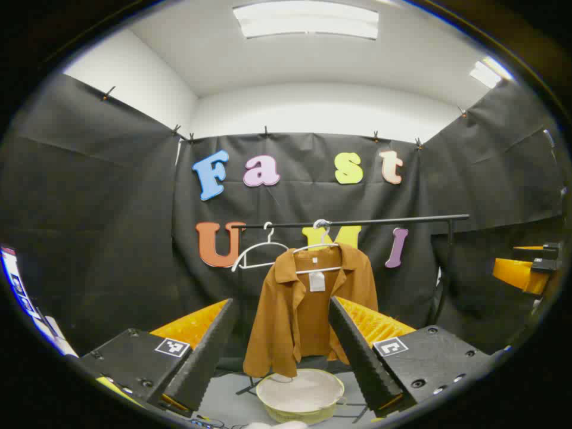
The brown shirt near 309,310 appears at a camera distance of 22.2 inches.
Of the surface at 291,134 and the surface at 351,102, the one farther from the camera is the surface at 351,102.
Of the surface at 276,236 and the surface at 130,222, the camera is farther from the surface at 276,236.
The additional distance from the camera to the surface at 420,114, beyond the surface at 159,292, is 18.3 inches.
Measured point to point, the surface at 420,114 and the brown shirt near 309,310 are 79.9 inches apart.
